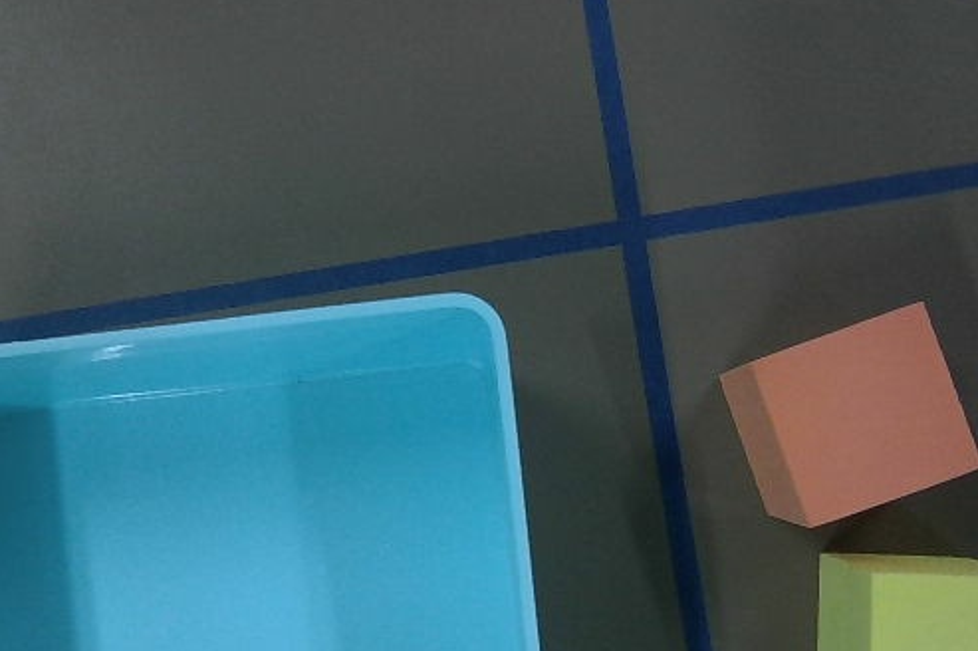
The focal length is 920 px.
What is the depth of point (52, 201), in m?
0.385
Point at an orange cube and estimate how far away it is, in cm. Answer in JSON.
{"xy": [850, 417], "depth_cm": 31.9}
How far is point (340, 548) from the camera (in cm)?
37.8
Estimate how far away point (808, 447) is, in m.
0.319
